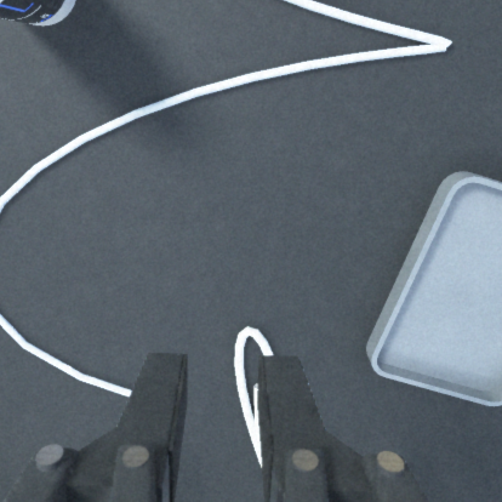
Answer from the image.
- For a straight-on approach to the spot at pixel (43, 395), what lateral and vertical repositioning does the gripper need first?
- 13.6cm left / 15.3cm down
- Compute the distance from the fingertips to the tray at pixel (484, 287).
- 24.5cm
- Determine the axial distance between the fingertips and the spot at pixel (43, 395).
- 18.2cm
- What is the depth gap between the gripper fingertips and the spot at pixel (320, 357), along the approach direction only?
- 17.6cm
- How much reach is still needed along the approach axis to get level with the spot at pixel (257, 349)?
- 17.7cm
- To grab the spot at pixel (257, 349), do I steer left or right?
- right
